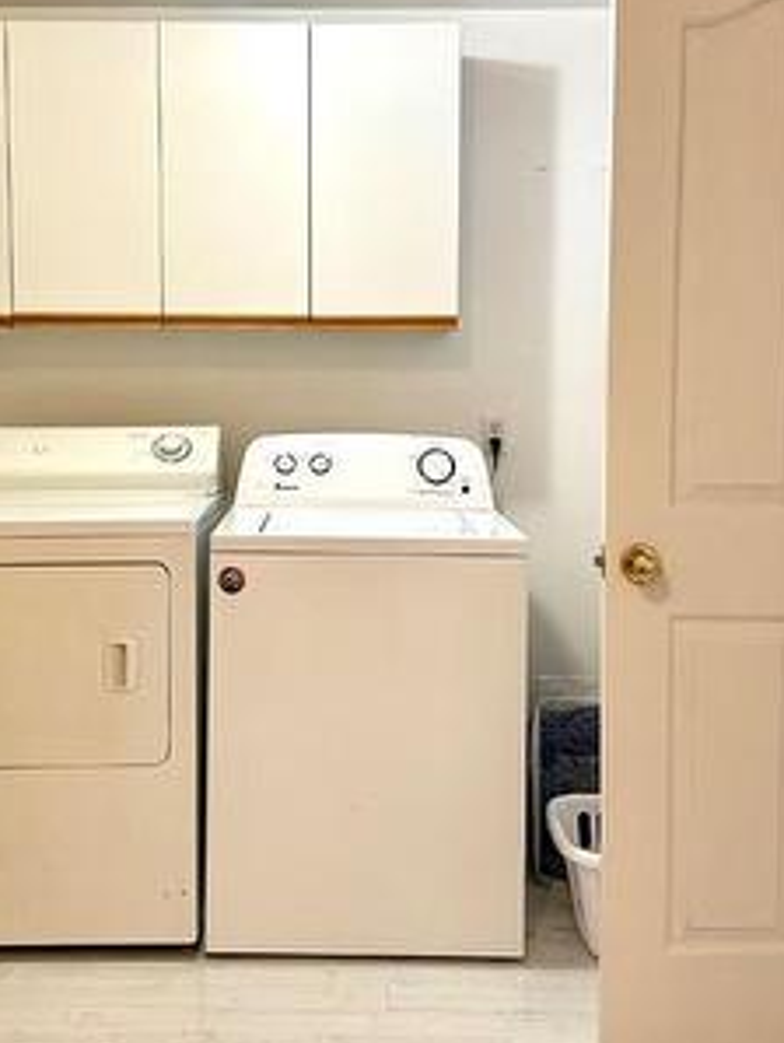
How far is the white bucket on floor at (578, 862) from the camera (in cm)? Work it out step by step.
Edge pixels: (591, 793), (591, 955)
Physical size ≈ 36.6 cm
Size in pixels = 955 − 793 = 162 px
Focal length ≈ 1050 px
Depth = focal length × physical size ÷ size in pixels = 1050 × 36.6 ÷ 162 = 237.2 cm
